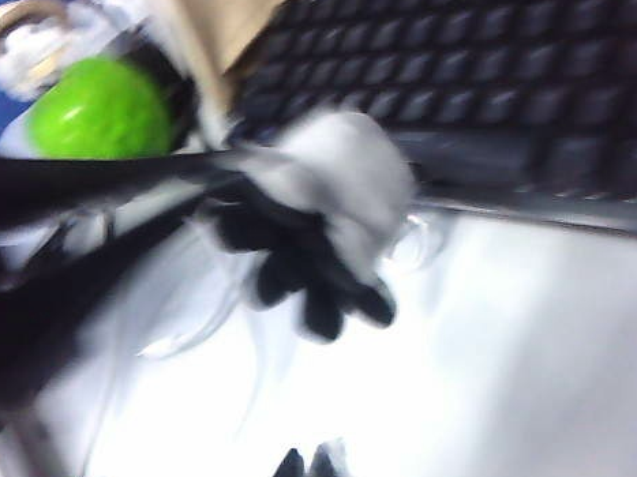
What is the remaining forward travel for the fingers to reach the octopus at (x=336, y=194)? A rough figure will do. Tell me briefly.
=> About 10 cm.
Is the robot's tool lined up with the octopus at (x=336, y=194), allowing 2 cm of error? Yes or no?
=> yes
